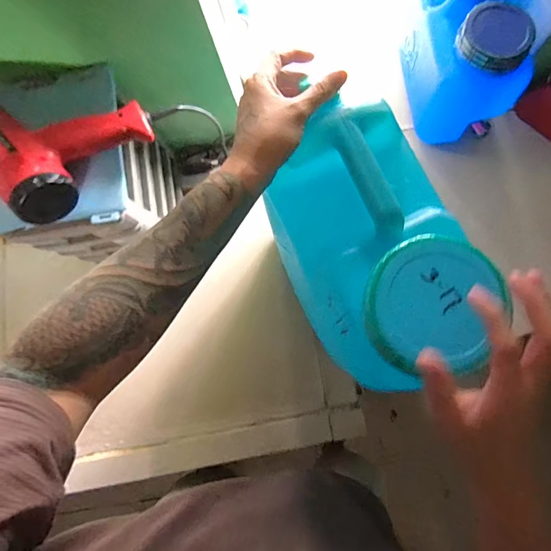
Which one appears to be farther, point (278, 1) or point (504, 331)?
point (278, 1)

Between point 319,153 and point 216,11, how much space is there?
391 millimetres

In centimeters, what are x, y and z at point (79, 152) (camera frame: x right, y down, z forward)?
(-25.2, -16.1, 51.5)

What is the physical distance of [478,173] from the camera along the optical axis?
72.7 cm

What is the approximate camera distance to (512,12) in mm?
519

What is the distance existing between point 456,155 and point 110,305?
2.323ft

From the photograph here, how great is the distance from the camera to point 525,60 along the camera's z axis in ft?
1.757

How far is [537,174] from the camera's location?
694 millimetres

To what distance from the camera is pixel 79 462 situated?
755 millimetres

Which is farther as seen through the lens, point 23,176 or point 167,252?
point 23,176

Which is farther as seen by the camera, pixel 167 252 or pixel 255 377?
pixel 255 377

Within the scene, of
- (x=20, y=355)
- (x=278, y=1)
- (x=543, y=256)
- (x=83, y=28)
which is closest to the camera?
(x=20, y=355)

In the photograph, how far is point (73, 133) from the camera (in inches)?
19.97

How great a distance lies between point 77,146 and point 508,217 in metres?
0.747

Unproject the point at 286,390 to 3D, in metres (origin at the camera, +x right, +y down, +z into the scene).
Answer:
(0.026, 0.226, 0.771)

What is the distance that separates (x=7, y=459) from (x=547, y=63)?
92.2cm

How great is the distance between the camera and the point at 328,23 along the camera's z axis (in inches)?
33.95

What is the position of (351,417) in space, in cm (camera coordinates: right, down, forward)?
(14.1, 25.5, 69.6)

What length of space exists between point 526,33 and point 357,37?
0.451m

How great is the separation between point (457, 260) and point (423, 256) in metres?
0.028

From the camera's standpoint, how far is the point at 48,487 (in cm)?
25.1

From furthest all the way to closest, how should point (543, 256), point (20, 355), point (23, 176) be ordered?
1. point (543, 256)
2. point (23, 176)
3. point (20, 355)

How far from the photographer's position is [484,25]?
0.523 meters
